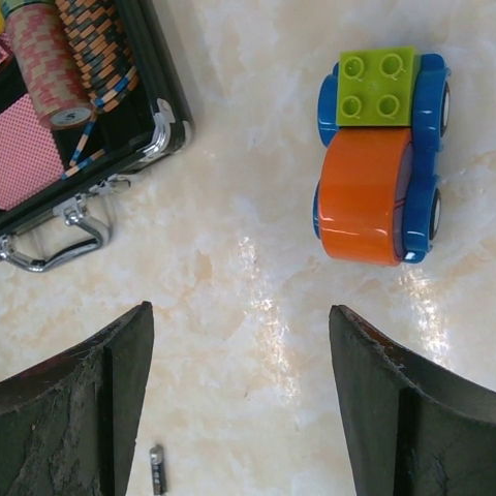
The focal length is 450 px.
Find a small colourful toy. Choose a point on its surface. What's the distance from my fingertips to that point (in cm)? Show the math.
Where the fingertips would meet: at (240, 312), depth ~ 14.9 cm
Small colourful toy: at (384, 92), depth ~ 19.0 cm
Ahead = object depth - fingertip depth = 19.0 - 14.9 = 4.1 cm
Right of the fingertips ~ 6.1 cm
Down from the fingertips ~ -8.8 cm
Total distance = sqrt(ahead**2 + right**2 + down**2) = sqrt(4.1**2 + 6.1**2 + (-8.8)**2) = 11.5 cm
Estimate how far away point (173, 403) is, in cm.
34.0
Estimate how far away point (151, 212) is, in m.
0.314
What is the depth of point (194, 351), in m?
0.319
